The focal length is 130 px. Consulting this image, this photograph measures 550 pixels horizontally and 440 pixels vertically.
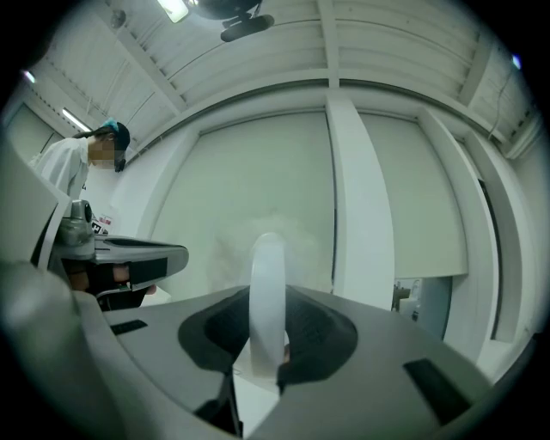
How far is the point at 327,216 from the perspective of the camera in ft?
2.27

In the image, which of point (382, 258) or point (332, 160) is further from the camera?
point (332, 160)

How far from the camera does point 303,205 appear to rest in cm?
77.1

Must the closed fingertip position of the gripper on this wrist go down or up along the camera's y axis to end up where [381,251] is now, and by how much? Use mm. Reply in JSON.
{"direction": "down", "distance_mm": 58}

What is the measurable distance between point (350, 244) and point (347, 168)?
36.0cm

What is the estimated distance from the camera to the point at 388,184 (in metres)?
0.59

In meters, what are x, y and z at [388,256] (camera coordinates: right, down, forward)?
(0.431, 0.130, 0.388)

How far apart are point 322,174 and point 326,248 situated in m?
0.47

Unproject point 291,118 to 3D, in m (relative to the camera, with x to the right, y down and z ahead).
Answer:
(0.175, -1.050, 1.104)

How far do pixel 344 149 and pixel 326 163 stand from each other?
0.21m

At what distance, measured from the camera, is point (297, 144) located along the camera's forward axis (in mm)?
957

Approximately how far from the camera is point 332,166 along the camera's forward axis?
78.2cm

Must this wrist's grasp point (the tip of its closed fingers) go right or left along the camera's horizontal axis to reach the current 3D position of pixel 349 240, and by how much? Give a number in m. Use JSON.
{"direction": "right", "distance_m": 0.297}

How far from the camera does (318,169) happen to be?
814 mm

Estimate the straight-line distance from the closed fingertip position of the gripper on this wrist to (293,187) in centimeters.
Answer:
79.6

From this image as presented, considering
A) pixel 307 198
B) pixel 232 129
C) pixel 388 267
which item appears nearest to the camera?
pixel 388 267

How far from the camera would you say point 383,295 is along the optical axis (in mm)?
353

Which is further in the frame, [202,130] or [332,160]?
[202,130]

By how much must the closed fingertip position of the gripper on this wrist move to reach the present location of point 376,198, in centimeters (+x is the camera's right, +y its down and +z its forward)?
(44.2, -15.1, 35.9)

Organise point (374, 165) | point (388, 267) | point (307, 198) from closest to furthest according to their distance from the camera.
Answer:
point (388, 267) < point (374, 165) < point (307, 198)

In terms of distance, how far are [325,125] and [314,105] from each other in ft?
1.09

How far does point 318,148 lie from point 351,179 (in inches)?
19.71

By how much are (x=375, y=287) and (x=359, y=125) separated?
2.914 ft

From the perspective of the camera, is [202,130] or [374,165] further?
[202,130]

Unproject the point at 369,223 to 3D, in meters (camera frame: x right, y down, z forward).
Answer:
(0.379, 0.008, 0.449)

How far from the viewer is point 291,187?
0.84 meters

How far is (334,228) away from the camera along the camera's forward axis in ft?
2.16
